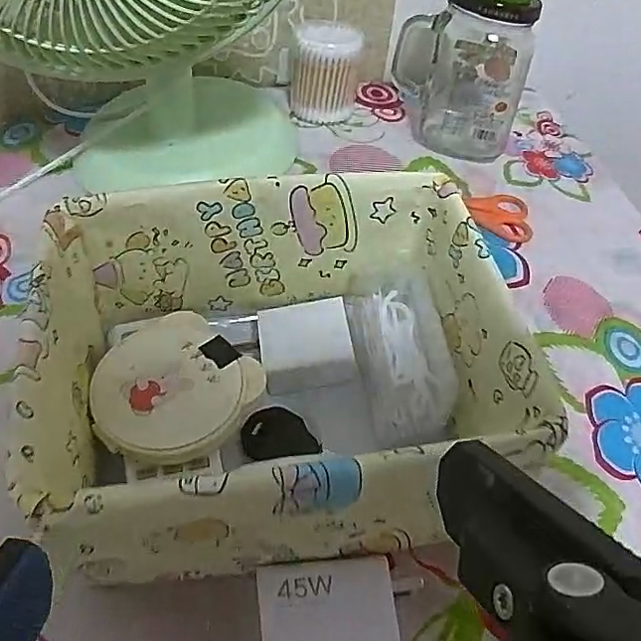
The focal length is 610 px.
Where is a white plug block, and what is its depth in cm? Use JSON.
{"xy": [309, 339], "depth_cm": 29.9}
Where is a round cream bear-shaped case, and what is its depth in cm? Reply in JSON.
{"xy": [170, 399], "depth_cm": 27.0}
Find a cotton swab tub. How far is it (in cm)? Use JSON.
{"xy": [326, 71], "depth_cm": 43.6}
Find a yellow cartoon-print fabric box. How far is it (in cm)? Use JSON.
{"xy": [190, 538], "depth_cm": 19.9}
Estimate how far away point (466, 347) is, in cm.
26.4
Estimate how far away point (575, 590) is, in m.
0.06
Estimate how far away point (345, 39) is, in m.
0.43
